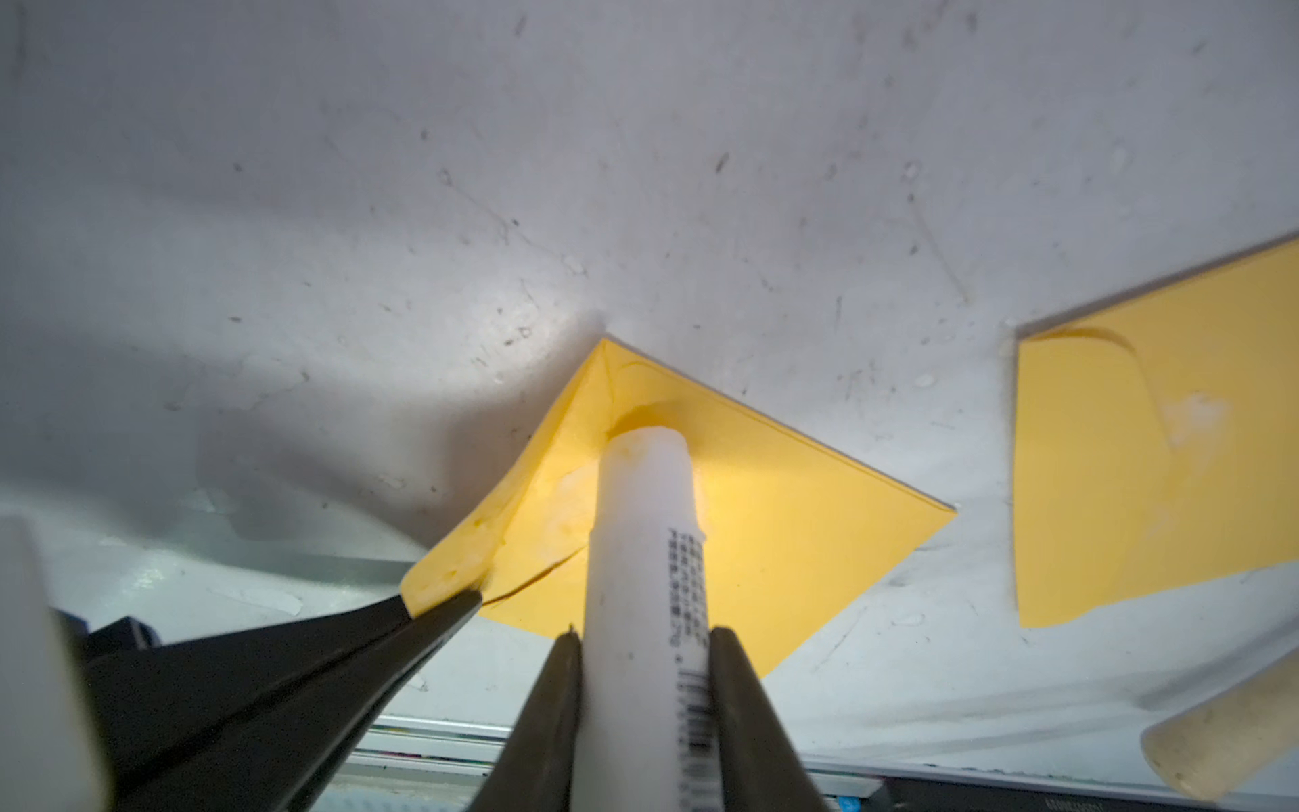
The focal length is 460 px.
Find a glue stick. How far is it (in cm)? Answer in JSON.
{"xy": [647, 731], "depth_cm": 6.9}
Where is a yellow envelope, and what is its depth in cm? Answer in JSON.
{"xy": [1157, 401], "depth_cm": 10.5}
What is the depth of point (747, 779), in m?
0.059
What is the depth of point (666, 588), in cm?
8.5
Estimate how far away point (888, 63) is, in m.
0.074
